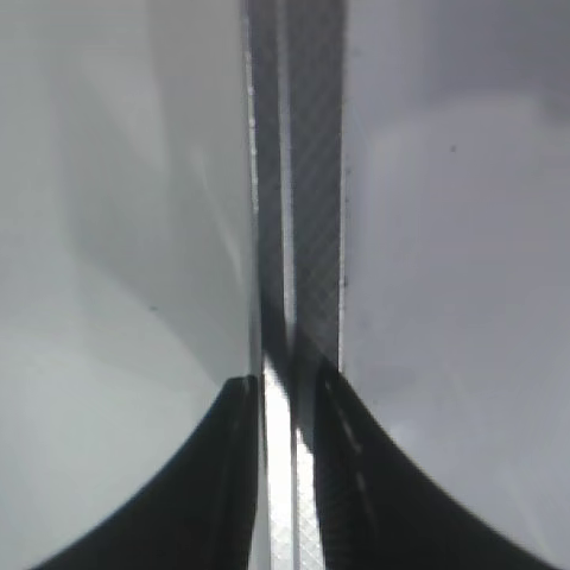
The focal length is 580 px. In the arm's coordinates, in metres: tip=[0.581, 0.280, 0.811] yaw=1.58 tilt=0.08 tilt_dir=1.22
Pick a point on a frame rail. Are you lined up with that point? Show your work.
Frame rail: at (295, 177)
Spot straight below the gripper: (287, 410)
Error right in the image ≈ 0.001 m
Error up in the image ≈ 0.052 m
Image right, in the arm's axes = (cos(yaw), sin(yaw)) = (cos(1.58), sin(1.58)) = (-0.009, 1.000)
Image up, in the arm's axes = (-sin(yaw), cos(yaw)) = (-1.000, -0.009)
Move = error right * image right + error up * image up = 0.001 * (-0.009, 1.000) + 0.052 * (-1.000, -0.009) = (-0.052, 0.001) m
Goal = tip + move = (0.581, 0.280) + (-0.052, 0.001) = (0.529, 0.281) m
Distance to move = sqrt((-0.052)^2 + 0.001^2) = 0.052 m
Lined up (within 0.02 m)? 0.052 >= 0.02, so no
